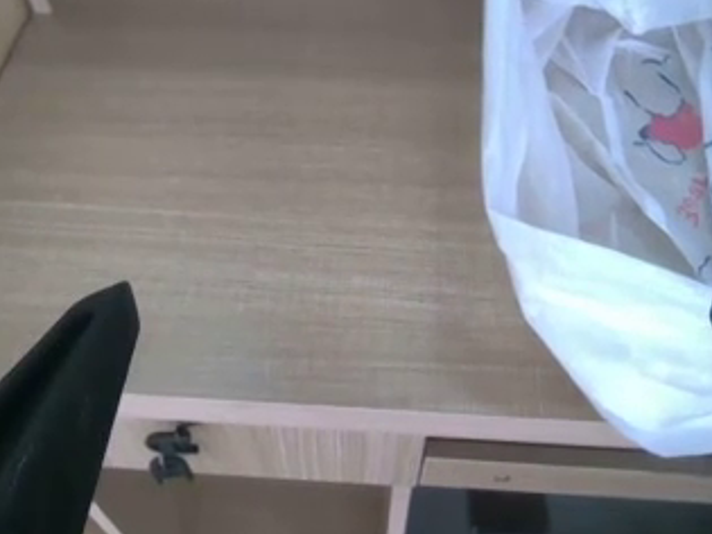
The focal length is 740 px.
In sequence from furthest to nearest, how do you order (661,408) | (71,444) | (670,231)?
1. (670,231)
2. (661,408)
3. (71,444)

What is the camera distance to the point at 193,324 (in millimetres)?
424

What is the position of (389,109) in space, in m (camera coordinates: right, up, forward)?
(0.025, 0.111, 0.542)

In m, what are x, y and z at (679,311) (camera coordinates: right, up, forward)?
(0.145, -0.020, 0.331)

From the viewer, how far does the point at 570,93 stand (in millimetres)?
538

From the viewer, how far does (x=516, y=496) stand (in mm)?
1095

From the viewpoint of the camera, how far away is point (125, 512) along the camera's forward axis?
2.388 feet

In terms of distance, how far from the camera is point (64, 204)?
0.48m

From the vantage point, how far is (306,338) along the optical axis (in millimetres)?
419

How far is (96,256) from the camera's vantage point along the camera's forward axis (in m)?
0.45

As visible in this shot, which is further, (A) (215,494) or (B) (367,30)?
(A) (215,494)

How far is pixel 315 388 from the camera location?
399mm

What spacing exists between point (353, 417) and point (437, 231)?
13.7 cm

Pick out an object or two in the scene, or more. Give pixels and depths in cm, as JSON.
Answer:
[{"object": "bag", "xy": [692, 164], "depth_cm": 50.5}]

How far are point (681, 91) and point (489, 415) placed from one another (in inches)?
11.81

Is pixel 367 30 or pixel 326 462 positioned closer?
pixel 326 462

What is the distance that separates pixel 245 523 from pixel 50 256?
1.966ft

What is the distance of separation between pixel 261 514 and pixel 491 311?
0.63 meters
